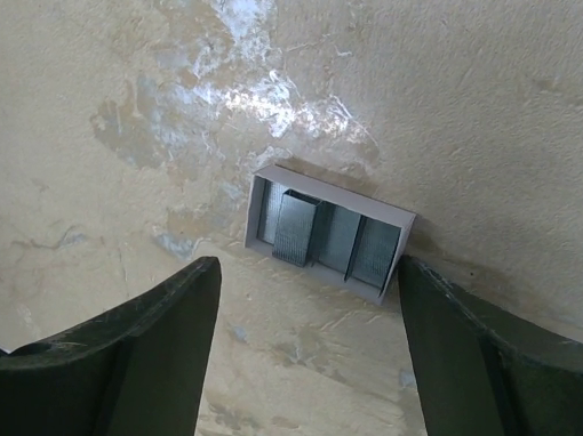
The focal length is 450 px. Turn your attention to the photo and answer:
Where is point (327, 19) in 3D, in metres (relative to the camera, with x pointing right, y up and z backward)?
(0.011, 0.060, -0.134)

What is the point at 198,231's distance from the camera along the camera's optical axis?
0.624 ft

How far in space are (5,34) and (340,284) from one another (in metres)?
0.182

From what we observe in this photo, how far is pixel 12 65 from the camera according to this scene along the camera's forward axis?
0.206 metres

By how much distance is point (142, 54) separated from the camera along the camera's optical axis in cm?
17.1

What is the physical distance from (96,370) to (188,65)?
12.3 cm

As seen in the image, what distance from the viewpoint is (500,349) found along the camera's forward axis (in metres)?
0.071

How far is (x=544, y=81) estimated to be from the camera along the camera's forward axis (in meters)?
0.114

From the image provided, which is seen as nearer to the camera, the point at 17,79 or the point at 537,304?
the point at 537,304

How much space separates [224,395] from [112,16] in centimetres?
17.5

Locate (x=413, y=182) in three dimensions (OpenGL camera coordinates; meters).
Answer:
(0.038, 0.011, -0.140)

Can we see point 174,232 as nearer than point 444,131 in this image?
No

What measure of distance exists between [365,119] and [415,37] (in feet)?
0.092

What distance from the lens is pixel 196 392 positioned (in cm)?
12.1

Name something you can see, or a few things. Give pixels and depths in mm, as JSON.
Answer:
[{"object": "small white tray", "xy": [337, 191], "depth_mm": 151}]

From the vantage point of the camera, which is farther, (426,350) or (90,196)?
(90,196)

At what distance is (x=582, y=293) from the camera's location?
129 millimetres

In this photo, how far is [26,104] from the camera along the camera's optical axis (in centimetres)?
21.1
